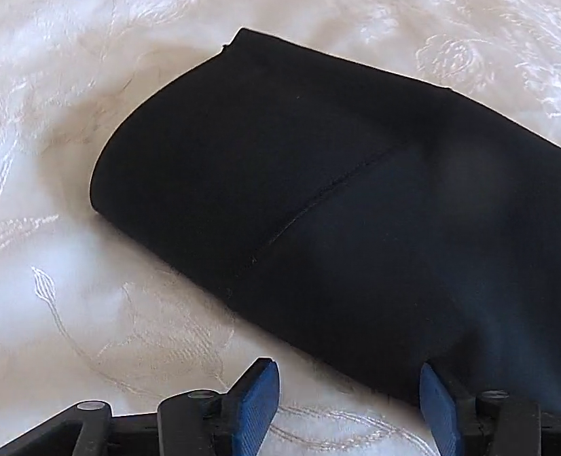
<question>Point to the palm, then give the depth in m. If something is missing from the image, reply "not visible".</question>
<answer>not visible</answer>
<question>Is a cream embroidered bedspread visible? Return a boolean.</question>
<answer>True</answer>
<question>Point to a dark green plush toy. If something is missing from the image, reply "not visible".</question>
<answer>not visible</answer>
